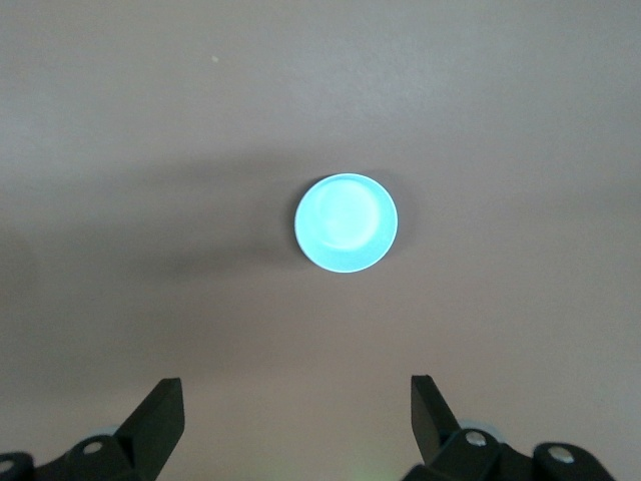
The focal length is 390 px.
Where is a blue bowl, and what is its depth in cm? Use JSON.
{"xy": [345, 222], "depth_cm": 50.2}
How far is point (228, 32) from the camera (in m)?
0.430
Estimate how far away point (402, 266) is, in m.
0.522
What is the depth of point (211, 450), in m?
0.608
